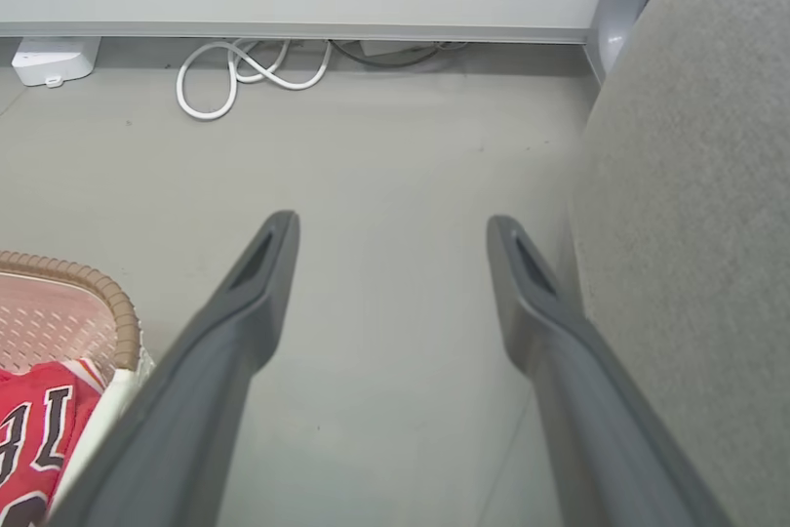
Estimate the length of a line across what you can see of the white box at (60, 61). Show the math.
Real size ~ 10.3 cm
Endpoints: (12, 62), (95, 61)
Size in pixels = sqrt((95 - 12)**2 + (62 - 61)**2) = 83 px
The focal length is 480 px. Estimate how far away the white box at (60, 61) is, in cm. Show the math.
Distance = focal length * real size / size in pixels = 480 * 10.3 / 83 = 59.6 cm
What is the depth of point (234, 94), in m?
0.609
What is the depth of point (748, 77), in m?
0.161
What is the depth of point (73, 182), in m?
0.521
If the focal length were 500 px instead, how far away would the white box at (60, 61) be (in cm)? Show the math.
Distance = focal length * real size / size in pixels = 500 * 10.3 / 83 = 62.0 cm
